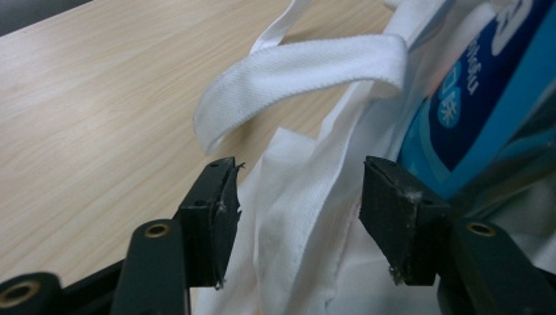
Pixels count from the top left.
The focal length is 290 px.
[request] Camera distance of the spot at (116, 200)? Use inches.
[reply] Roughly 7.6 inches.
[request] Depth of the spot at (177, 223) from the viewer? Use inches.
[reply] Roughly 2.8 inches.
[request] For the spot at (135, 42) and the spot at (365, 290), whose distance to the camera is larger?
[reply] The spot at (135, 42).
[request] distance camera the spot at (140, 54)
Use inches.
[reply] Roughly 10.9 inches.
